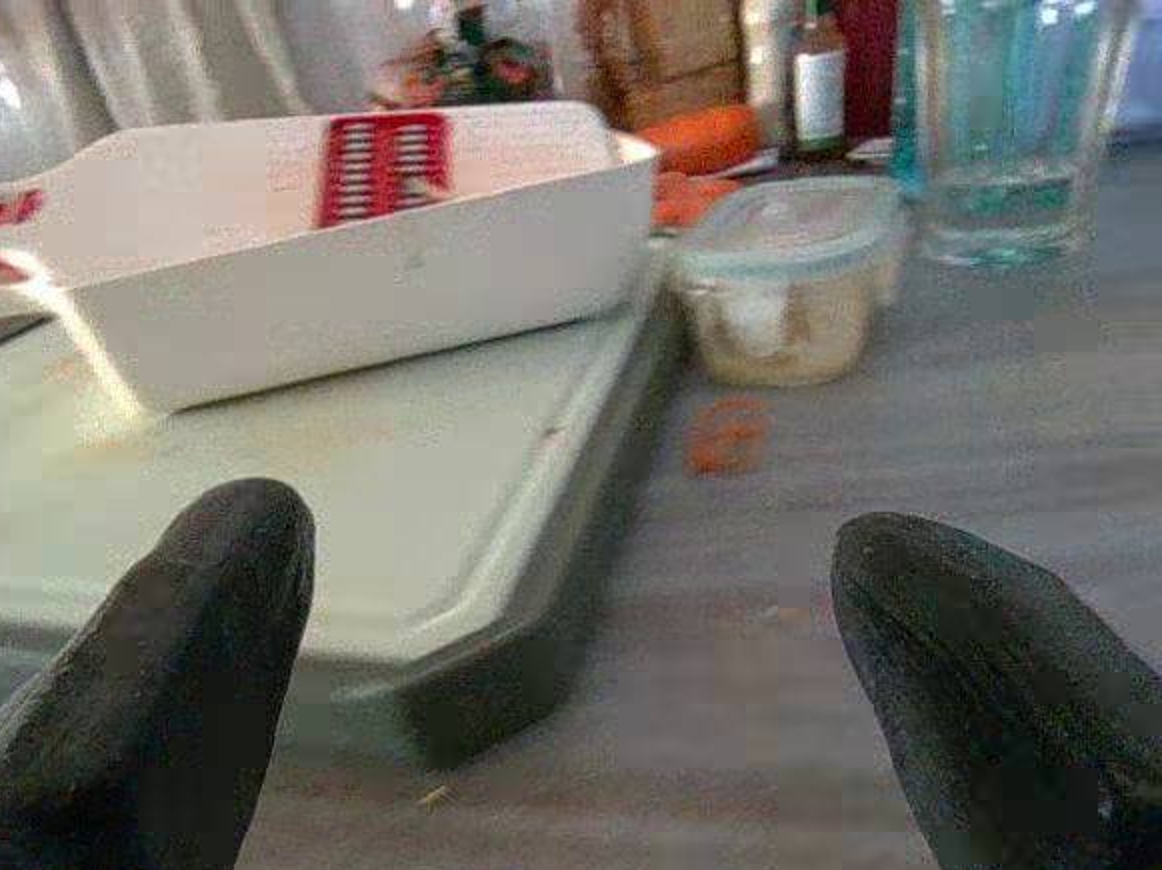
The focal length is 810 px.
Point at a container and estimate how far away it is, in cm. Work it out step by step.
Position in the image: (787, 271)
Edges: (677, 287), (896, 277)
Span in the image = √((896 − 677)² + (287 − 277)²) = 219 px
Physical span ≈ 6.5 cm
Distance from the camera = focal length × physical span ÷ span in the image = 810 × 6.5 ÷ 219 = 24.0 cm
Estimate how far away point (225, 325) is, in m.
0.25
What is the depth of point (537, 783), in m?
0.15
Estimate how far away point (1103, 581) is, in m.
0.16
